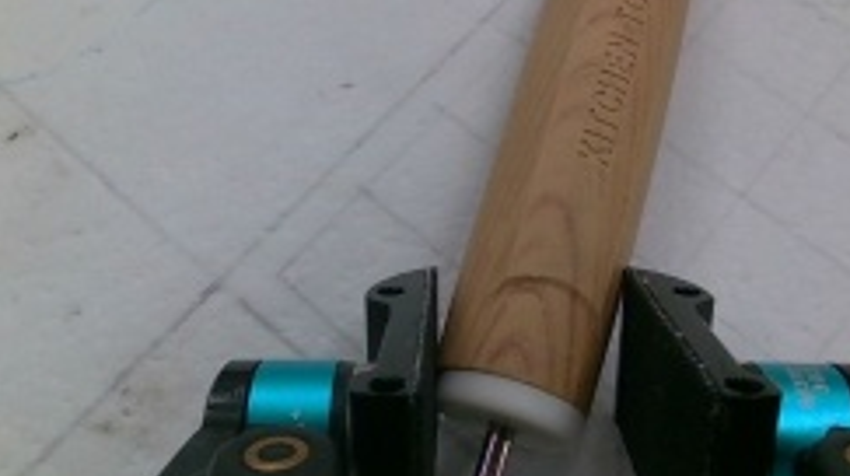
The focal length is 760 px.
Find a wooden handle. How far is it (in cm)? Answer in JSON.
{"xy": [526, 327], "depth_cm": 8.8}
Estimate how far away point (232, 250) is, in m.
0.121
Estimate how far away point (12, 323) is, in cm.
11.8
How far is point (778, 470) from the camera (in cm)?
7.5
